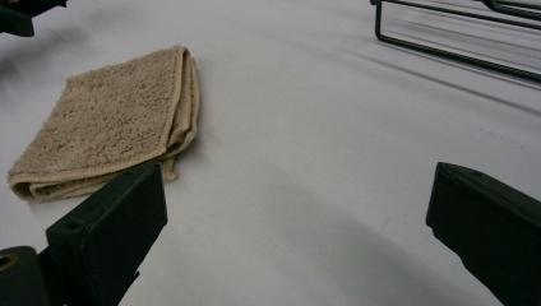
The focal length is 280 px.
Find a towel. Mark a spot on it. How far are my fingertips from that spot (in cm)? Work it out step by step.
Where the fingertips would meet: pixel (291, 168), depth ≈ 11.2 cm
Towel: pixel (120, 124), depth ≈ 20.8 cm
Forward = object depth - fingertip depth = 20.8 - 11.2 = 9.6 cm
Right of the fingertips ≈ -12.1 cm
Down from the fingertips ≈ -2.8 cm
Distance = √(forward² + right² + down²) = √(9.6² + (-12.1)² + (-2.8)²) = 15.7 cm
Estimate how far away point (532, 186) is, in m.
0.134
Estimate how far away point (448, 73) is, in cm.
18.9
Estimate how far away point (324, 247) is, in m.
0.139
